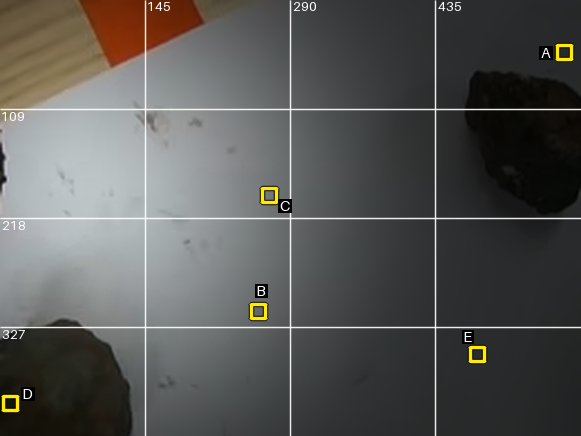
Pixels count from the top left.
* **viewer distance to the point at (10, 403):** 5.9 in
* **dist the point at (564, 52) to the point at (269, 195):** 2.6 in
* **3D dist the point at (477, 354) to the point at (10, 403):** 3.4 in
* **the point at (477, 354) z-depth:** 6.8 in
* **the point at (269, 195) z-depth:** 6.7 in
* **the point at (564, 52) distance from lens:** 6.9 in
